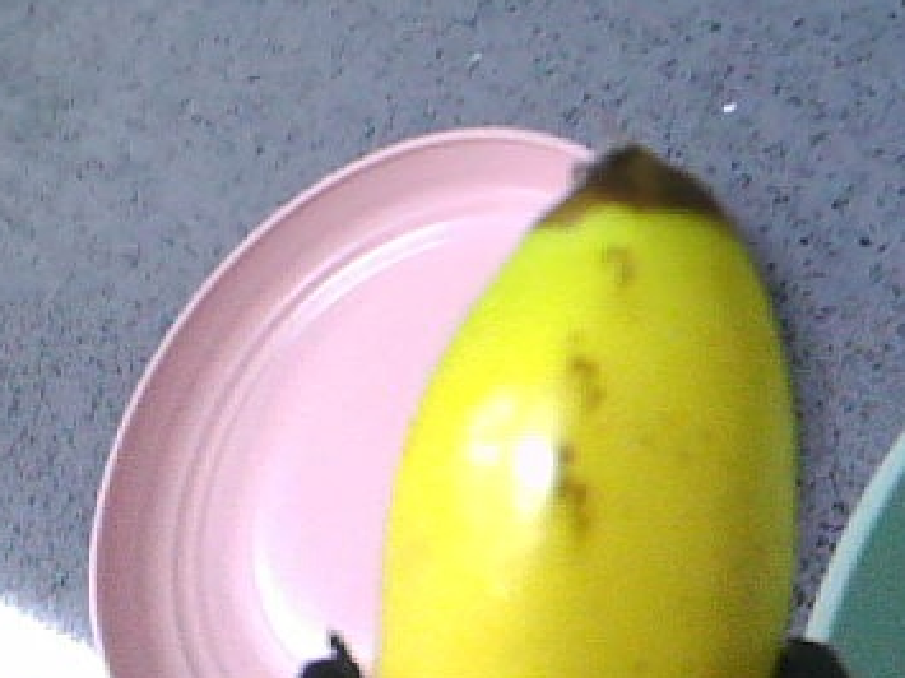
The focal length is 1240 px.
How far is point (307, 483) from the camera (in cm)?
36.7
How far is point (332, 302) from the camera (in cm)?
39.0
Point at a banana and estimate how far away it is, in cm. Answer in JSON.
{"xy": [592, 526], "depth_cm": 9.0}
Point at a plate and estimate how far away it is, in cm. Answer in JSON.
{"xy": [253, 462], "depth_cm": 38.0}
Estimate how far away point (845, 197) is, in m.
0.320
